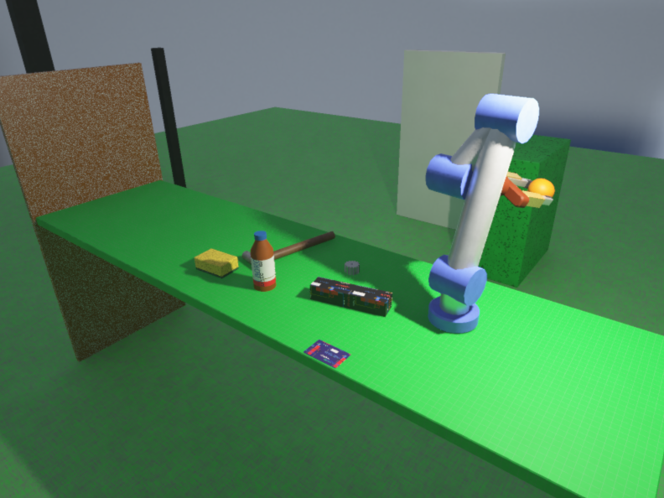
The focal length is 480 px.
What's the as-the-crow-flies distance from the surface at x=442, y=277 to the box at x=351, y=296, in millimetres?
Around 219 millimetres.

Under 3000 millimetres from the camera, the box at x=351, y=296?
Yes.

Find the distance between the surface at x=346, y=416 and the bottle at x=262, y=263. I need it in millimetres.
Around 781 millimetres.

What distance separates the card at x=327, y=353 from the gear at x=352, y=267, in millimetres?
Around 334 millimetres.

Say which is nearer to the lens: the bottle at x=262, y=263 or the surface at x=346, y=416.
The bottle at x=262, y=263.

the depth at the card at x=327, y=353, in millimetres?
Around 986 millimetres.

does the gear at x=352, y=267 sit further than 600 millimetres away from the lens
Yes.

